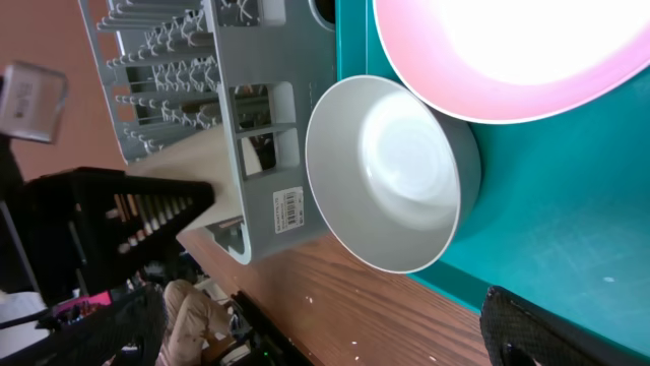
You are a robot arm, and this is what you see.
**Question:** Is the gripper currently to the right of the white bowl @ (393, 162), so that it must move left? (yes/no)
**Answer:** No

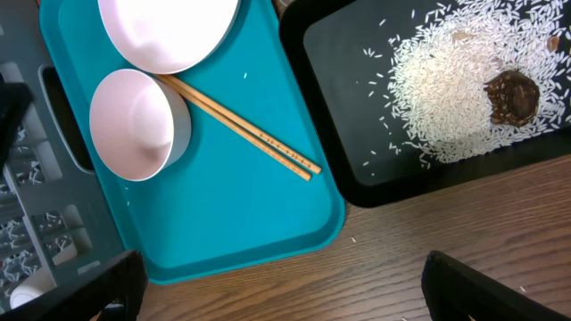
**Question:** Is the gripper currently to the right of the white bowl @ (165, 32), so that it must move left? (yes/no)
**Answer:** Yes

